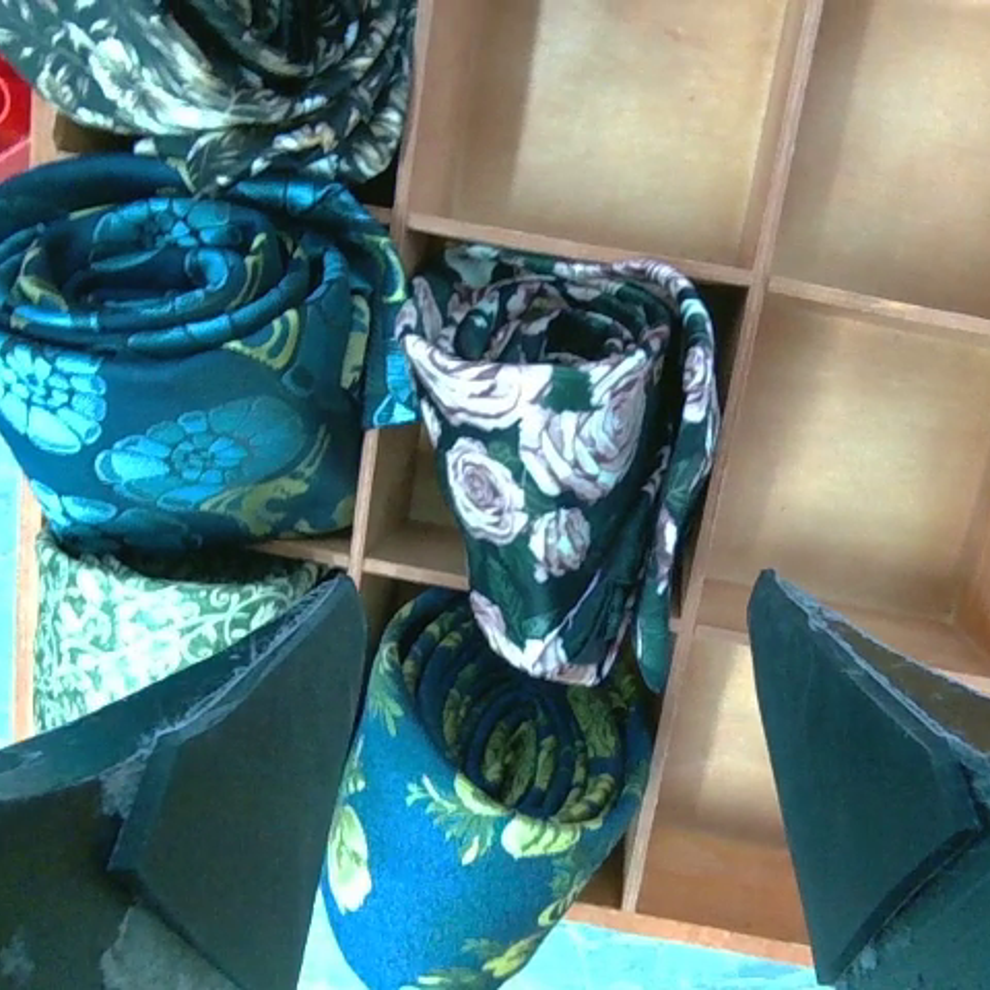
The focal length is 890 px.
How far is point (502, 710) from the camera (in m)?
0.217
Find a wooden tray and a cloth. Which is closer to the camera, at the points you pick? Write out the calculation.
Wooden tray: at (906, 166), depth: about 23.6 cm
Cloth: at (178, 320), depth: about 17.1 cm
Comparison: 17.1 < 23.6
Closer: cloth
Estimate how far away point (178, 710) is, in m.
0.090
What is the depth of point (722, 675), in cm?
27.0
